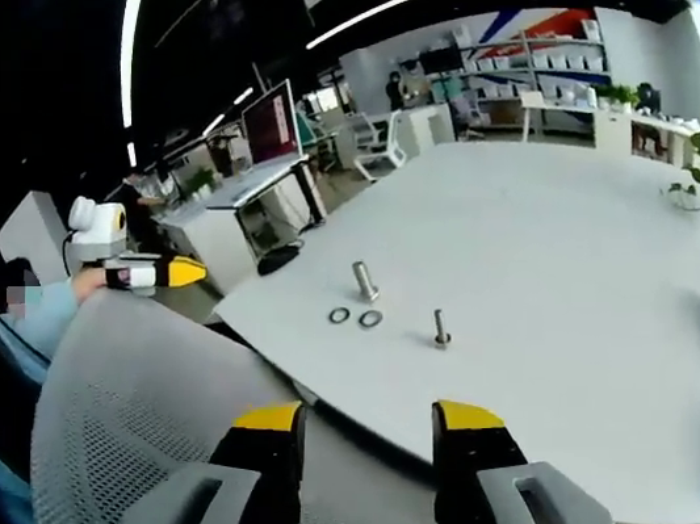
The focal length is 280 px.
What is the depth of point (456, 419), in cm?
8.4
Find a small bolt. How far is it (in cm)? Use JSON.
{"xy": [443, 339], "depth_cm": 31.7}
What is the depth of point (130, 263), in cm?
25.3
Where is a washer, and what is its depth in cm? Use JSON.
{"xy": [372, 317], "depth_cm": 40.7}
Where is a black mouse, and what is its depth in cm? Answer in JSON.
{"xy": [279, 255], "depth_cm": 62.7}
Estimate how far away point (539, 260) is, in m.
0.377
